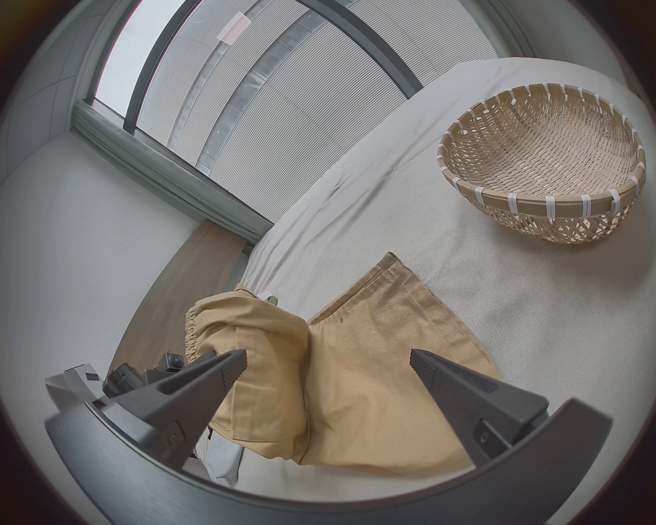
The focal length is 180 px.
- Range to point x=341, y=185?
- approx. 62.9 centimeters
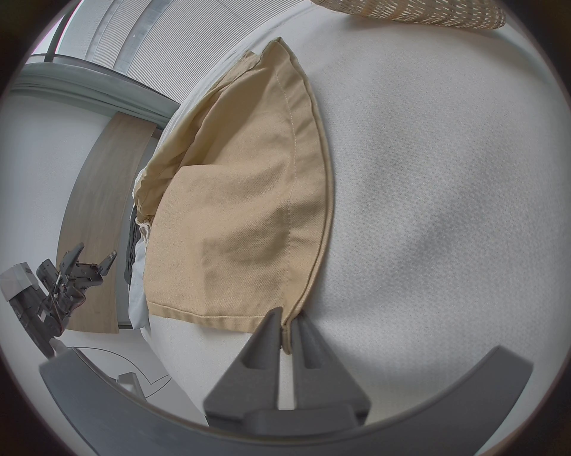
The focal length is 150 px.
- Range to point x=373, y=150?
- approx. 6.4 centimeters
